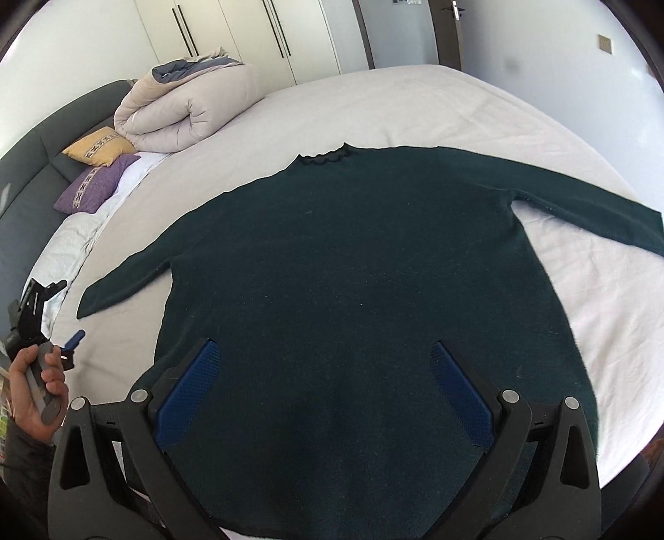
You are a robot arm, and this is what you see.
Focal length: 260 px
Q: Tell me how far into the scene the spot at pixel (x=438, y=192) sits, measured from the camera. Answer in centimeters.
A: 37 cm
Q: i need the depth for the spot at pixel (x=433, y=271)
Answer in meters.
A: 0.30 m
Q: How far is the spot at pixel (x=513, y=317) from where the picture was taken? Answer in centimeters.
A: 23 cm
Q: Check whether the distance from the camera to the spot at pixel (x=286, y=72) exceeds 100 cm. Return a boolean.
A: true
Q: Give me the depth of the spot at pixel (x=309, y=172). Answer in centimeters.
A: 51 cm
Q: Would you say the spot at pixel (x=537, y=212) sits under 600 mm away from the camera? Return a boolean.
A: true
